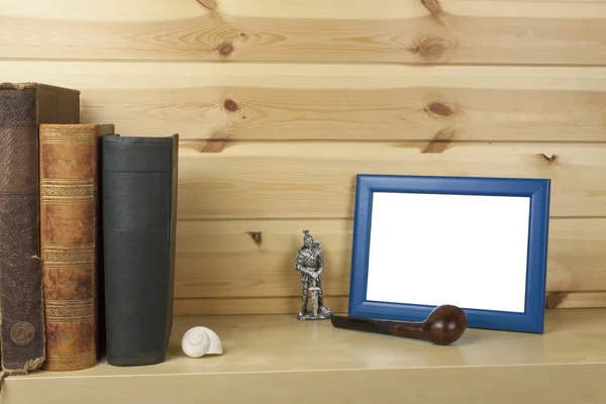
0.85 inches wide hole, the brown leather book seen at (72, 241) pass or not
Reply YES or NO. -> NO
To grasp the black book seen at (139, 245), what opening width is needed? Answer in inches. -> 2.4
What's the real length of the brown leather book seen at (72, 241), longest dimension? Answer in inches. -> 8.2
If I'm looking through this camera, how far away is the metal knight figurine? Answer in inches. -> 47.0
